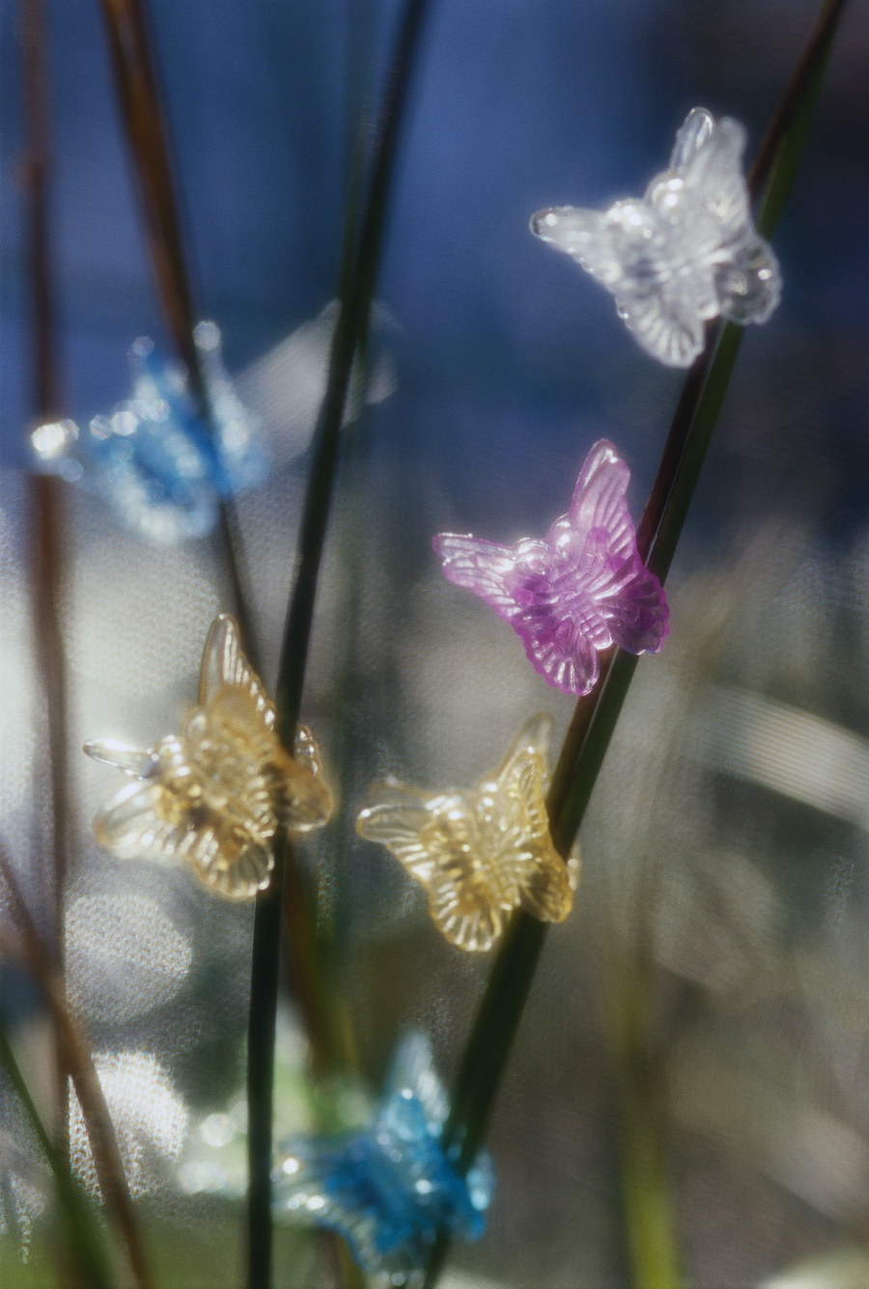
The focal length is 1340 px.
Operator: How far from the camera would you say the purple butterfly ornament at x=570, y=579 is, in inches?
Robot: 3.0 inches.
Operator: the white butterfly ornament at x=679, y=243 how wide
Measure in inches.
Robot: 0.5 inches.
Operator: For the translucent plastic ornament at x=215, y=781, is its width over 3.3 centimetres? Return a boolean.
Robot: False
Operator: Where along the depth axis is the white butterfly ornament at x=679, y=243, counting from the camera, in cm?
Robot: 7.3 centimetres.
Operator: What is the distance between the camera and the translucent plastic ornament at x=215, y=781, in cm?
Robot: 7.3 centimetres.
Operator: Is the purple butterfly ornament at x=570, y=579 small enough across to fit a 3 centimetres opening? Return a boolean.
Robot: True
